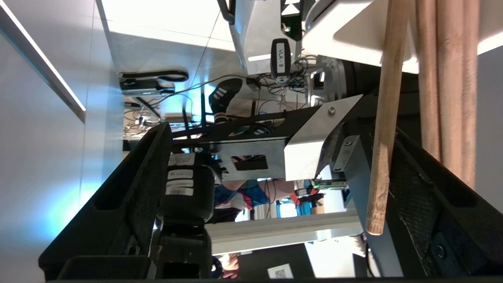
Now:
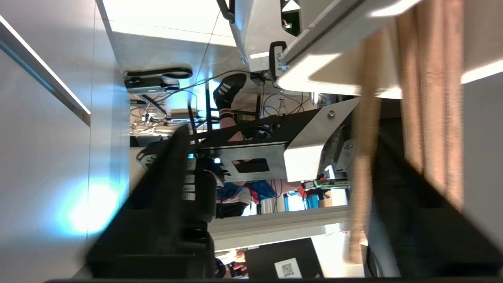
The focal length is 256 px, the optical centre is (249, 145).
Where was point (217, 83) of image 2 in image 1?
[212, 87]
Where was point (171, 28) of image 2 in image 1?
[169, 31]
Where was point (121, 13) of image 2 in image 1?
[119, 14]
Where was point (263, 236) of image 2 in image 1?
[257, 241]
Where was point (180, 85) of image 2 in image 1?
[176, 89]
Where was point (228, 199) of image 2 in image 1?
[221, 205]
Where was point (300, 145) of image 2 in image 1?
[300, 141]
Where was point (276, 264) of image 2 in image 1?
[269, 270]
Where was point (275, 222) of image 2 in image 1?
[268, 228]
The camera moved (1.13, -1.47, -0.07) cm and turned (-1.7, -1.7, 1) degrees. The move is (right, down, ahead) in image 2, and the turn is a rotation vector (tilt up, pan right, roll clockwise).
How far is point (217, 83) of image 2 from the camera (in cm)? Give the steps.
In image 1: (212, 87)
Lens distortion: small
With the camera's turn undone = (212, 87) rotated by (1.7, 1.7, -1) degrees = (218, 80)
Disparity in y = 80 - 83 = -3 px, too small to triangulate
Estimated depth: about 149.6 cm
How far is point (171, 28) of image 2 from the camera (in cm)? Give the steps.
In image 1: (169, 31)
Lens distortion: small
With the camera's turn undone = (169, 31) rotated by (1.7, 1.7, -1) degrees = (174, 24)
Disparity in y = 24 - 28 = -4 px, too small to triangulate
Estimated depth: about 94.5 cm
